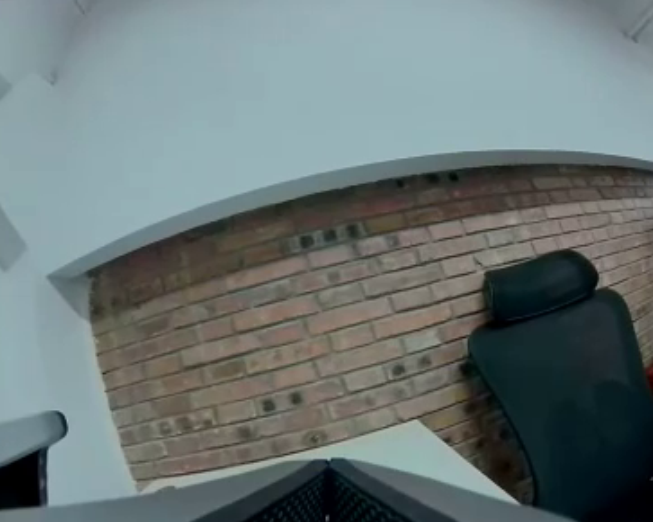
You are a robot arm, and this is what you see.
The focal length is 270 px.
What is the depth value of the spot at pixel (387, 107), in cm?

73.0 centimetres

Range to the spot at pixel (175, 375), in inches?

25.7 inches

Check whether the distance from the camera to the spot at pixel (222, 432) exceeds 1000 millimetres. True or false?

False

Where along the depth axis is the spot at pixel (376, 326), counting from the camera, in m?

0.702 metres

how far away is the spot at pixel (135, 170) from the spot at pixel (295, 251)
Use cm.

49.7 centimetres

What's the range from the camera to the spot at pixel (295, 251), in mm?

761 millimetres

